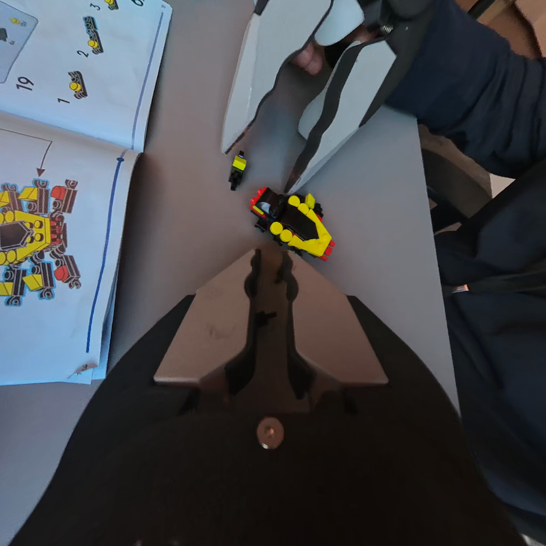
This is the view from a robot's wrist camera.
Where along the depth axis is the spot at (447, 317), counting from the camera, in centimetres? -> 27.5 cm.
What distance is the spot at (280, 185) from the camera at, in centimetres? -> 18.1 cm.
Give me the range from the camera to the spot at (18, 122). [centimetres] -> 11.0 cm.
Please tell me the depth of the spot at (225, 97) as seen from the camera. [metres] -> 0.177 m.
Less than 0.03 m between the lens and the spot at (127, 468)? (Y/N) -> N.
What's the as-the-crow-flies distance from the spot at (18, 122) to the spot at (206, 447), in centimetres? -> 16.5 cm.
